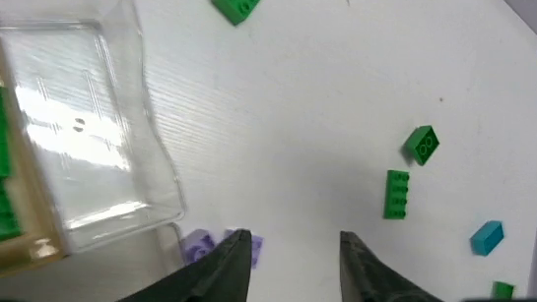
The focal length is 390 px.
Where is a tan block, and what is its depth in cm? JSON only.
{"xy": [26, 251], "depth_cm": 25.7}
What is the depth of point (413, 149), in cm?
49.9
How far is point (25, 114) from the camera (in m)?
0.27
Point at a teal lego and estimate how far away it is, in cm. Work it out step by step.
Location: (486, 237)
Opposite edges: (472, 252), (502, 223)
Size in pixels = sqrt((502 - 472)**2 + (252 - 223)**2) = 42 px
Actual size ~ 7.0 cm
Distance = focal length * actual size / size in pixels = 390 * 7.0 / 42 = 65.0 cm
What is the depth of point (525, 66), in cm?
70.3
